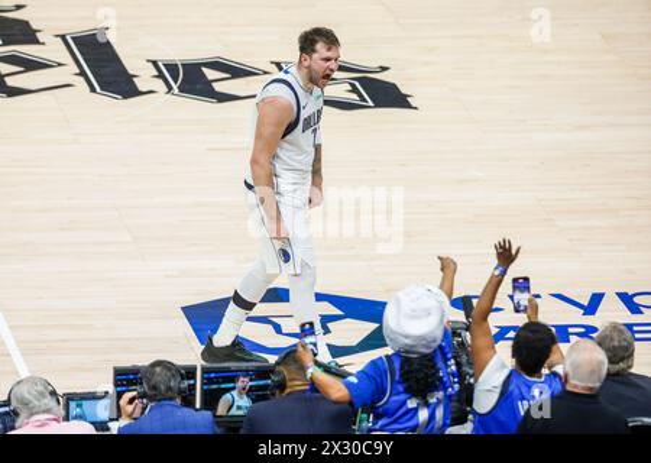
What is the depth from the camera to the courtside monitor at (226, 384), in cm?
1486.7
